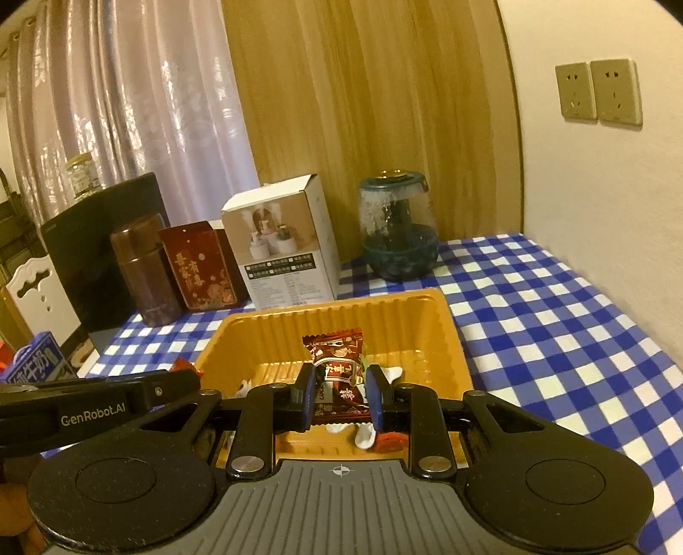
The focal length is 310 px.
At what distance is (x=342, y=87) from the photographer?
0.46m

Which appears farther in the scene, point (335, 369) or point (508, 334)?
point (508, 334)

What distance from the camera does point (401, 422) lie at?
9.1cm

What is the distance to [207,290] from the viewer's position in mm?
531

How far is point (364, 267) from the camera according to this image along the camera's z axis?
1.909 feet

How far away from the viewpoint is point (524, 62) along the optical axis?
1.274ft

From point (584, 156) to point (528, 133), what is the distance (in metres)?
0.17

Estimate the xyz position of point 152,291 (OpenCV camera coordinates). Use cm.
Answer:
(-34.4, -0.7, 50.9)

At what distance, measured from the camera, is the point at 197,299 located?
542 millimetres

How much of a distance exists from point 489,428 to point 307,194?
40.5cm

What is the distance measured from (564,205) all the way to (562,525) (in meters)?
0.56

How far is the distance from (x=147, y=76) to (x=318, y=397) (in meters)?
1.73

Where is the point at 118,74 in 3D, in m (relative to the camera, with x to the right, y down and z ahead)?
(-1.122, -1.109, 1.012)

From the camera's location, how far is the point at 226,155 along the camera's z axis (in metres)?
1.30

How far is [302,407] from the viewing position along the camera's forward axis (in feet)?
0.31

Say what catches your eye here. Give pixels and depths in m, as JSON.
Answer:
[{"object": "dark red candy", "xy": [337, 363], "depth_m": 0.143}]

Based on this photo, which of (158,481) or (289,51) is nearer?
(158,481)

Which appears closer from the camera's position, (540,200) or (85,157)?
(540,200)
